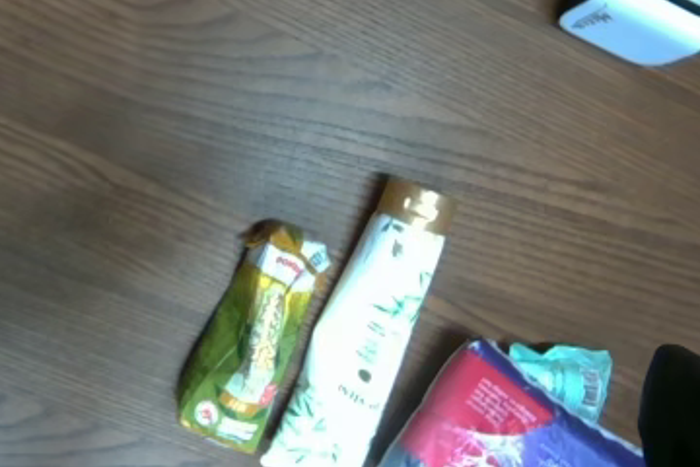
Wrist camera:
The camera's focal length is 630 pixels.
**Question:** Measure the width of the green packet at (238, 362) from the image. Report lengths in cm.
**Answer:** Approx. 5.6 centimetres.

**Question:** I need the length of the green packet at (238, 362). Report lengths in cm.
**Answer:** Approx. 13.9 centimetres.

